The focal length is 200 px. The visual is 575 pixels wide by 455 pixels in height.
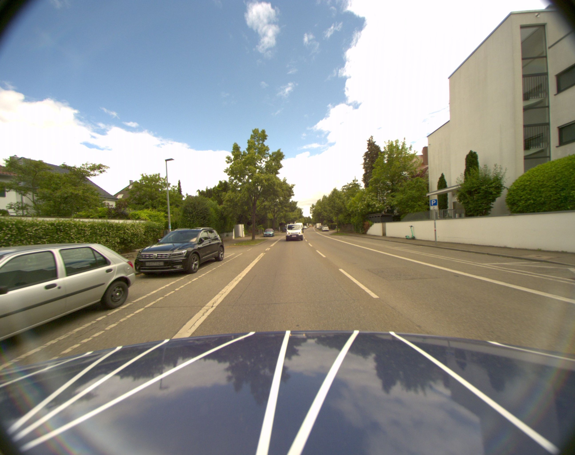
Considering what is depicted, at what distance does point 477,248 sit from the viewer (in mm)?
11313

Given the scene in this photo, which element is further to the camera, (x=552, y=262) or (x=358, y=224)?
(x=358, y=224)

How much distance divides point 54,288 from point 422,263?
10.7 meters

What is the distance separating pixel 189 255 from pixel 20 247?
4554mm

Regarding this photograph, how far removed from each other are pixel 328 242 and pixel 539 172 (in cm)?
1357

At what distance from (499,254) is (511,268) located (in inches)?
103

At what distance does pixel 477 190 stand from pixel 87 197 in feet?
66.6

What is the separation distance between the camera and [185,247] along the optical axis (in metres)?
7.40

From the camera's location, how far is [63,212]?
9749 mm

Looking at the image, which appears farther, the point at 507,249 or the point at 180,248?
the point at 507,249

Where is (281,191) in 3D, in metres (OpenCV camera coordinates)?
(-0.68, -3.73, 19.88)

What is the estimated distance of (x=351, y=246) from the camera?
16.5 meters

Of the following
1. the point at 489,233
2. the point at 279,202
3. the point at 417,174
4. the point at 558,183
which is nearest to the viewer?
the point at 558,183

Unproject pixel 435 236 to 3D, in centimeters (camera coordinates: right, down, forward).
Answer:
(1087, 54, 1491)

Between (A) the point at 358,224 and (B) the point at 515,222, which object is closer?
(B) the point at 515,222

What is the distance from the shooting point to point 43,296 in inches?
116

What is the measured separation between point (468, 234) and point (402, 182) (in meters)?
17.1

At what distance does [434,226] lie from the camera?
49.2 feet

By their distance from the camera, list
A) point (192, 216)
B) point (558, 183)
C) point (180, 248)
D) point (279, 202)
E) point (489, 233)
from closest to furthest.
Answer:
point (180, 248) < point (558, 183) < point (489, 233) < point (192, 216) < point (279, 202)

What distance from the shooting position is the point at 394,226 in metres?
20.9

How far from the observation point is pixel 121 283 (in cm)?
422

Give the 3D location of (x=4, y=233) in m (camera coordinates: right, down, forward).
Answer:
(-7.84, 0.10, 5.58)

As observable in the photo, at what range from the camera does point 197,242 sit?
784 centimetres
